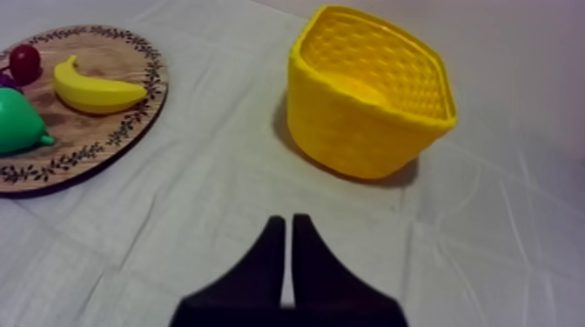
Tell me if the yellow basket at pixel [370, 110] would slide into a 8 centimetres opening without touching the sides.
Answer: No.
Measure how far the yellow basket at pixel [370, 110] and the banana at pixel [98, 96] are from each other. [centimetres] Number only.
Answer: 26.8
distance camera the banana at pixel [98, 96]
[centimetres] Number only.
Answer: 29.7
